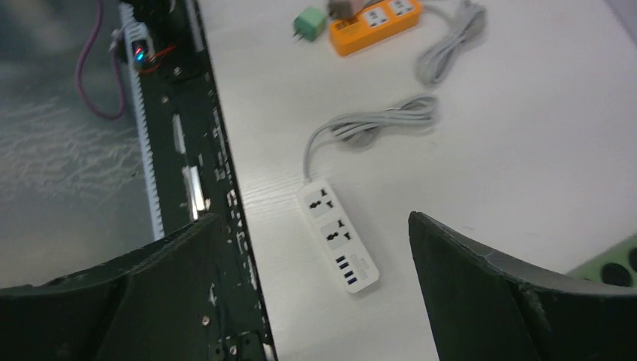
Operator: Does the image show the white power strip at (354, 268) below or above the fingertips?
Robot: Below.
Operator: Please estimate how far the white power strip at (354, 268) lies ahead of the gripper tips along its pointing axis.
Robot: 99 millimeters.
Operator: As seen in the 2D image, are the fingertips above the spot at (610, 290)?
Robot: Yes.
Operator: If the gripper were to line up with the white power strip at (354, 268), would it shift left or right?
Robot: Right.
